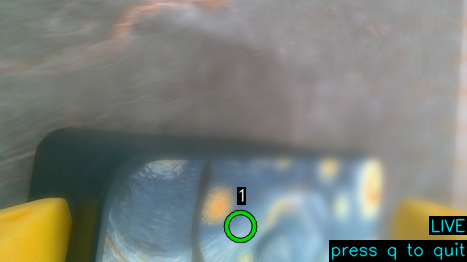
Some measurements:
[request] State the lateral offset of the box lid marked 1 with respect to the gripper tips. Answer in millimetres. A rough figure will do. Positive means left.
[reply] -3
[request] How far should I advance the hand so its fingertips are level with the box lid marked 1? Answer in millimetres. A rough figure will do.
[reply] 14
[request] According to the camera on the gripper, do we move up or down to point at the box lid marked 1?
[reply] down
